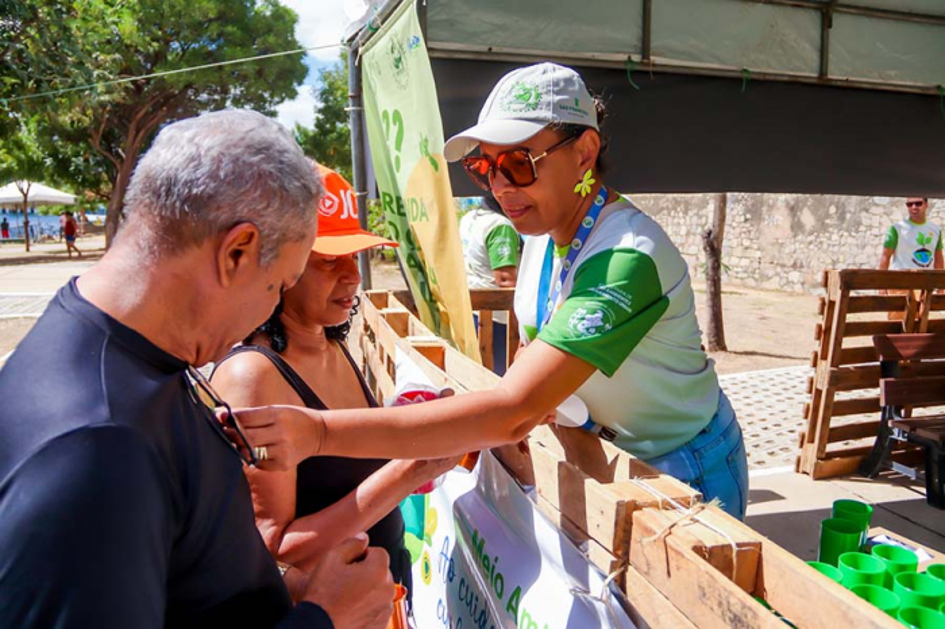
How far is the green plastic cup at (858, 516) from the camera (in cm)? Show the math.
Opposite edges: (861, 500), (861, 546)
True size ≈ 16.5 cm
Size in pixels = 546 - 500 = 46 px
Focal length ≈ 720 px
Distance = focal length × true size / size in pixels = 720 × 16.5 / 46 = 258.3 cm
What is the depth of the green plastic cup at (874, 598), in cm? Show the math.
Opposite edges: (851, 588), (897, 616)
True size ≈ 13.0 cm
Size in pixels = √((897 - 851)² + (616 - 588)²) = 54 px
Distance = focal length × true size / size in pixels = 720 × 13.0 / 54 = 173.3 cm
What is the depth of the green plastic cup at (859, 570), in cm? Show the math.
Opposite edges: (838, 568), (886, 568)
True size ≈ 12.9 cm
Size in pixels = 886 - 838 = 48 px
Distance = focal length × true size / size in pixels = 720 × 12.9 / 48 = 193.5 cm
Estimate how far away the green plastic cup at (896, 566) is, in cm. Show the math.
Opposite edges: (871, 548), (891, 586)
True size ≈ 13.3 cm
Size in pixels = √((891 - 871)² + (586 - 548)²) = 43 px
Distance = focal length × true size / size in pixels = 720 × 13.3 / 43 = 222.7 cm
